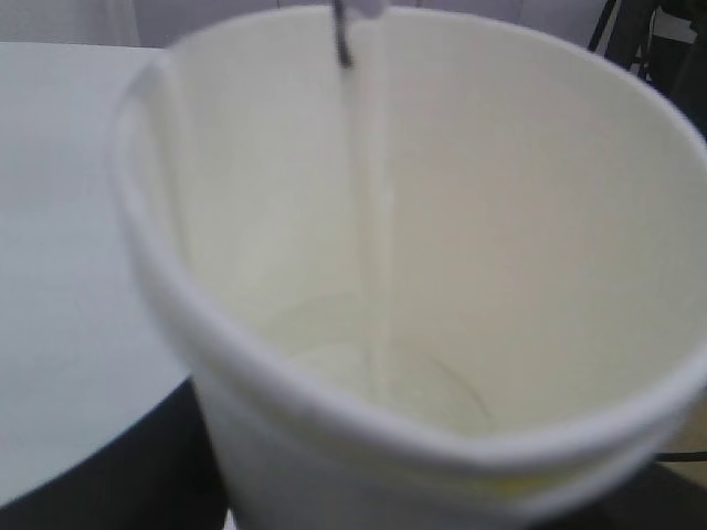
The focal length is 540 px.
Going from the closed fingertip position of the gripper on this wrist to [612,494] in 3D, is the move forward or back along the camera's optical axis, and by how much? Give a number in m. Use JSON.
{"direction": "back", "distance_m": 0.053}

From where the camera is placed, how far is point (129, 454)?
7.9 centimetres

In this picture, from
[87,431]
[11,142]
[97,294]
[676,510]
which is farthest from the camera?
[11,142]

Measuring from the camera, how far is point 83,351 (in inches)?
9.94

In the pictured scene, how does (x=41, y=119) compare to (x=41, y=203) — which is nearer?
(x=41, y=203)

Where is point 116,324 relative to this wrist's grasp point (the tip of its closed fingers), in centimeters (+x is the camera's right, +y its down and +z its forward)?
(-11.8, 0.6, 14.6)

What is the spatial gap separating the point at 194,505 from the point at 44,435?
6.97 inches

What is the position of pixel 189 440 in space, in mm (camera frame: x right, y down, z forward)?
(-25, 29, 82)

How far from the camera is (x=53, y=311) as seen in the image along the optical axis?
27.0 centimetres

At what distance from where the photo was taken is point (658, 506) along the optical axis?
64 mm

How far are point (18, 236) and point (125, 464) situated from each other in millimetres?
287

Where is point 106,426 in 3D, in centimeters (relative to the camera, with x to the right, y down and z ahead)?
(-10.1, 7.4, 22.4)

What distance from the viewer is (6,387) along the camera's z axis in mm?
235

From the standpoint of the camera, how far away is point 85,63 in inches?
19.84

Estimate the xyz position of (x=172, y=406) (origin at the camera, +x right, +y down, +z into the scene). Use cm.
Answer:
(-3.0, 2.7, 9.1)

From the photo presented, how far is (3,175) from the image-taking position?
0.359 m

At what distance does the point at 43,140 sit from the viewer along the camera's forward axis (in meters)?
0.396

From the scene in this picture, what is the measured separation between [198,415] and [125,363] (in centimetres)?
18.0

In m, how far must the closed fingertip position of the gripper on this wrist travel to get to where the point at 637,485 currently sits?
0.061

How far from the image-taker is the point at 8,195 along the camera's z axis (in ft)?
1.120

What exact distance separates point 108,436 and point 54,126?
284 mm

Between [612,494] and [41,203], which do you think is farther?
[41,203]

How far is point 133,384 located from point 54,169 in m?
0.200

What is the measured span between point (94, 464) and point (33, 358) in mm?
203

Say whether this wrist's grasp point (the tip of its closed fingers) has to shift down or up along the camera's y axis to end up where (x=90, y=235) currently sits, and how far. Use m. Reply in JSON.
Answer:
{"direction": "up", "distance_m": 0.038}

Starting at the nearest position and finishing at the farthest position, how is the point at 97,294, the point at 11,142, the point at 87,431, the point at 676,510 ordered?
the point at 676,510 < the point at 87,431 < the point at 97,294 < the point at 11,142
